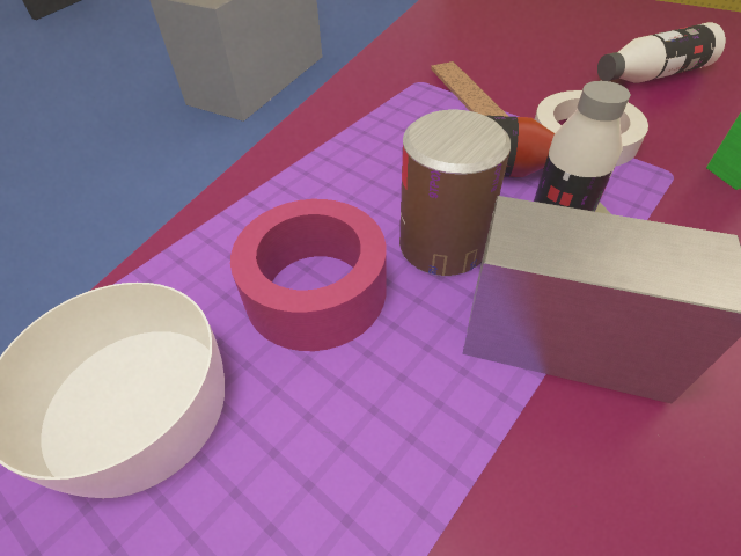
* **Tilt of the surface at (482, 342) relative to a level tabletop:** 90 deg
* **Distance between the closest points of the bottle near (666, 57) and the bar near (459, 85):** 14.1 centimetres
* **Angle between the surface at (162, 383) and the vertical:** 90 deg
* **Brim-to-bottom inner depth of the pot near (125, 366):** 5.0 centimetres
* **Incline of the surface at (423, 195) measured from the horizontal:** 90 deg
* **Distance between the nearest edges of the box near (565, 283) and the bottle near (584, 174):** 6.2 centimetres
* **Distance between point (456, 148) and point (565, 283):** 11.6 centimetres
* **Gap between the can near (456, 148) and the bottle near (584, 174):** 4.0 centimetres
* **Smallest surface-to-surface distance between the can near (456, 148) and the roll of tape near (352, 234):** 2.2 centimetres
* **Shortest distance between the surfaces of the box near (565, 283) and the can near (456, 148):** 1.7 centimetres
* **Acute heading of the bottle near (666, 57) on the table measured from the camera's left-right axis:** 21 deg
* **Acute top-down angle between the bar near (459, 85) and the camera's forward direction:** 18 deg
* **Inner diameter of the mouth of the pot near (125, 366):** 12.7 centimetres
